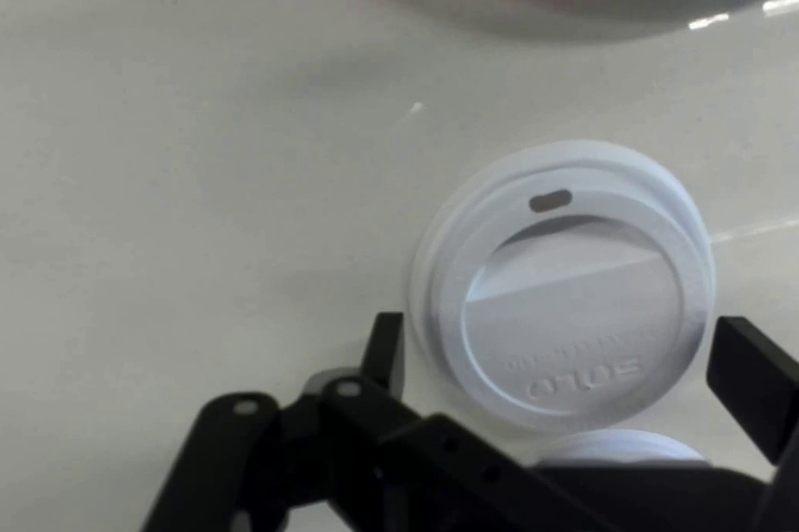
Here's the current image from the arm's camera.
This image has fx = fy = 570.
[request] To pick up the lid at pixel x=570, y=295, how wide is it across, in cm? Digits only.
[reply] 8.9
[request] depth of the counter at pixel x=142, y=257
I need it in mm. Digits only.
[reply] 173
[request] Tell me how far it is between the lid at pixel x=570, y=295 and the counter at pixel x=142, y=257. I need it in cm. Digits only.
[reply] 12.9
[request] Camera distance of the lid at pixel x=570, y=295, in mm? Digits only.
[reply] 164
